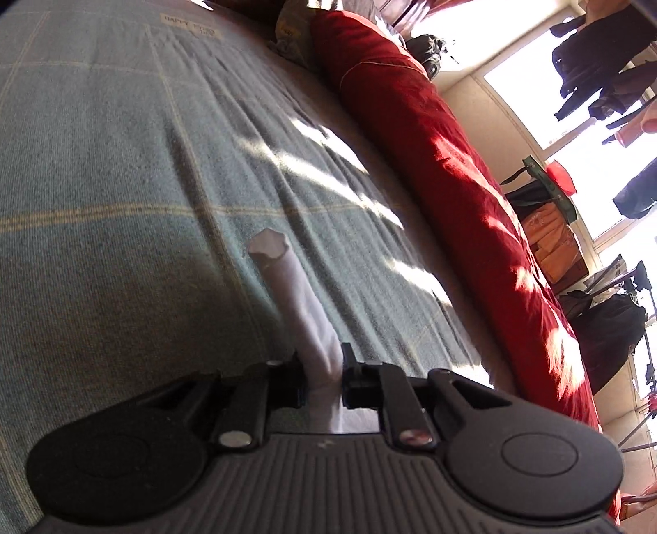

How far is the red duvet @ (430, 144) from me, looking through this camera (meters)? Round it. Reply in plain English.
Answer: Maybe 0.48 m.
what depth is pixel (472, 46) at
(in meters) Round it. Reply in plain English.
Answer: 1.40 m, roughly.
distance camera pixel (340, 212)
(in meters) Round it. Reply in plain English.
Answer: Looks like 0.30 m.
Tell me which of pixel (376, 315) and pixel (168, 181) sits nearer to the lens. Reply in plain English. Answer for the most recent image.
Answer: That would be pixel (168, 181).
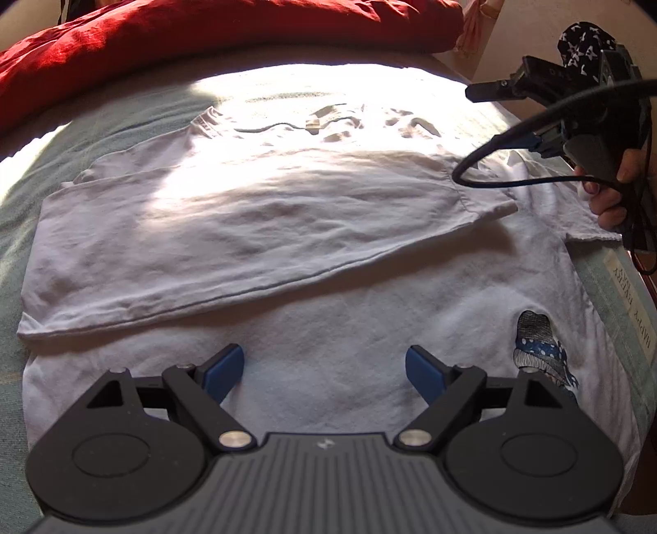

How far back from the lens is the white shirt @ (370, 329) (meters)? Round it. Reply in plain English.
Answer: Around 0.17 m.
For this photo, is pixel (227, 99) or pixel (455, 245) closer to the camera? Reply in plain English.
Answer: Pixel (455, 245), I think.
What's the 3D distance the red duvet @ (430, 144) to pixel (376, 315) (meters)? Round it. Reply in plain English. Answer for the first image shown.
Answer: Around 0.38 m.
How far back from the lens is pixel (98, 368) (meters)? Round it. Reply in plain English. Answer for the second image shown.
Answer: I'd say 0.13 m.
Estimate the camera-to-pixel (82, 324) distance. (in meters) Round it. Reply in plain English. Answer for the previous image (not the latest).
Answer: The depth is 0.10 m.
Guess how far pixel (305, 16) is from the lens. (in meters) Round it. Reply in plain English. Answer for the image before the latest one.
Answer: Somewhere near 0.52 m.
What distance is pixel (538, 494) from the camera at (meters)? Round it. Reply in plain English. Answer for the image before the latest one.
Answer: That's 0.04 m.
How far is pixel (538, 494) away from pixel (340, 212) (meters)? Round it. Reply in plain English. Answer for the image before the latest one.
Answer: approx 0.29 m
